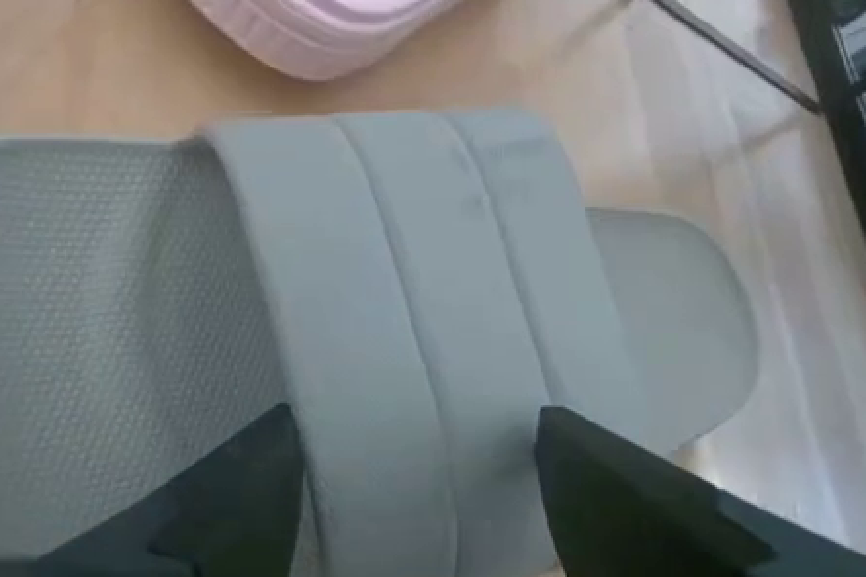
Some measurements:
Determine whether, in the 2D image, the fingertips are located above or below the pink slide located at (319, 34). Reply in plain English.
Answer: The fingertips appear below the pink slide located at (319, 34) in the 2D image.
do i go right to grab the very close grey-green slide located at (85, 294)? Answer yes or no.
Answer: No.
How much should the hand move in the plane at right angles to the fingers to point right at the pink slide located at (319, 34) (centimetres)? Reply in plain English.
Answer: Just 2.2 centimeters left and 7.1 centimeters up.
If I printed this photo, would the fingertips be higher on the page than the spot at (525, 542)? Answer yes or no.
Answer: Yes.
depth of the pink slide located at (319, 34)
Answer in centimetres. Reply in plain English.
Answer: Depth: 15.2 centimeters.
